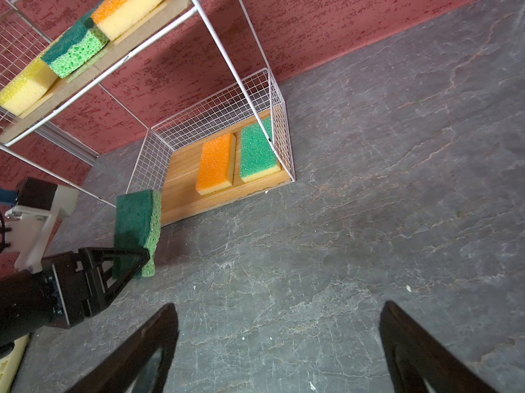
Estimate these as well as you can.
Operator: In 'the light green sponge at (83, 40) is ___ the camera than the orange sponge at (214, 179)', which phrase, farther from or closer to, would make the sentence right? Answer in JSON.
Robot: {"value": "closer to"}
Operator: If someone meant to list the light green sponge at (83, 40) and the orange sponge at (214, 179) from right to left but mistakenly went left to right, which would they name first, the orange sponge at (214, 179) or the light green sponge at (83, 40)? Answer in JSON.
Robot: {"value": "the light green sponge"}
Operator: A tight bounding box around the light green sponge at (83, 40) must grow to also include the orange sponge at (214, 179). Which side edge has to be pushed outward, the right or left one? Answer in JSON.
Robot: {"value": "right"}
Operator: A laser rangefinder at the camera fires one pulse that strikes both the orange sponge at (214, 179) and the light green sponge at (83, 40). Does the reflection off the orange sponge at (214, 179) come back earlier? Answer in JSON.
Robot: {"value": "no"}
